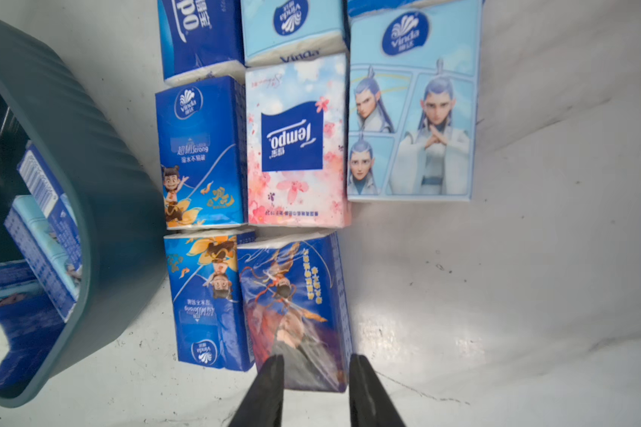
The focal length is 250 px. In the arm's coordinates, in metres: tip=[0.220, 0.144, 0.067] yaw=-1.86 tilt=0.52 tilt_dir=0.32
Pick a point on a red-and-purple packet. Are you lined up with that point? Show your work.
Red-and-purple packet: at (293, 305)
Where the gripper would land: (335, 336)
Offset right in the picture ≈ -0.021 m
Offset up in the picture ≈ 0.011 m
Picture right, in the arm's axes = (cos(yaw), sin(yaw)) = (cos(-1.86), sin(-1.86)) = (-0.285, -0.958)
Picture up, in the arm's axes = (-sin(yaw), cos(yaw)) = (0.958, -0.285)
Move = offset right * picture right + offset up * picture up = -0.021 * (-0.285, -0.958) + 0.011 * (0.958, -0.285) = (0.017, 0.017) m
New position = tip + move = (0.220, 0.144) + (0.017, 0.017) = (0.237, 0.161) m
Distance to move = sqrt(0.017^2 + 0.017^2) = 0.024 m
Lined up (within 0.02 m)? 0.024 >= 0.02, so no
